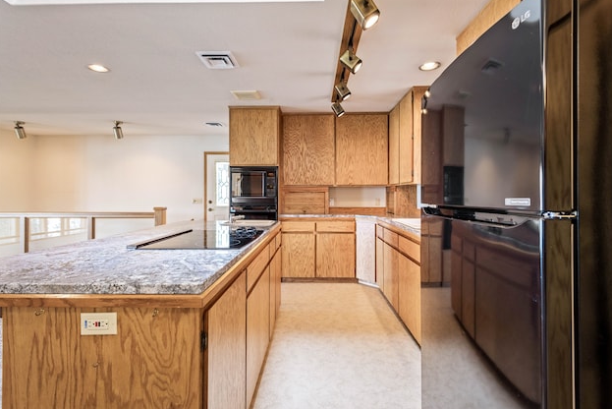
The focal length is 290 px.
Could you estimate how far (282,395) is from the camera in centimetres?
167

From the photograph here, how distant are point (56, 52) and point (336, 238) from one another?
321 cm

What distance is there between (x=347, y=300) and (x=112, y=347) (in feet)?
8.57

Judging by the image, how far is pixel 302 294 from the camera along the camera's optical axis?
131 inches

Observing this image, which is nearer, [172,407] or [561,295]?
[561,295]

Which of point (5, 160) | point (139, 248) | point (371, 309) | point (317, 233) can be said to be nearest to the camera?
point (139, 248)

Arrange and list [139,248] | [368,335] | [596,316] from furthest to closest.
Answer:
1. [368,335]
2. [139,248]
3. [596,316]

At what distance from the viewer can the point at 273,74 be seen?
265 cm

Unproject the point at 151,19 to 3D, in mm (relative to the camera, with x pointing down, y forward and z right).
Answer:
(-1163, 1830, -969)

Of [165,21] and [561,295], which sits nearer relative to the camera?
[561,295]

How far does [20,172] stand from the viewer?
213 inches

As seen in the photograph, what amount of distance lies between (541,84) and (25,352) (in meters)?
1.44

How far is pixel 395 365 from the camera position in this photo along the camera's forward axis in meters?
1.95

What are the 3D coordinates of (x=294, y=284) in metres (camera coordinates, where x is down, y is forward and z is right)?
(1.02, 3.73, -0.15)

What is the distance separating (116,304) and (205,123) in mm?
4348

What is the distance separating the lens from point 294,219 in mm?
3794

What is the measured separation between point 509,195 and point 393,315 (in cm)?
233

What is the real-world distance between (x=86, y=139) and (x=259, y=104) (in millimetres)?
4269

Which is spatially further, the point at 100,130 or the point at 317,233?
the point at 100,130

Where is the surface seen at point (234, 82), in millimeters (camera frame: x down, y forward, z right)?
(-1202, 2859, -705)

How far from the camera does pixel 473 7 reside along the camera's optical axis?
1.68 meters

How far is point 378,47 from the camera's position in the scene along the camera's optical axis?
84.9 inches

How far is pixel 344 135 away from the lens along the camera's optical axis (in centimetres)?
396
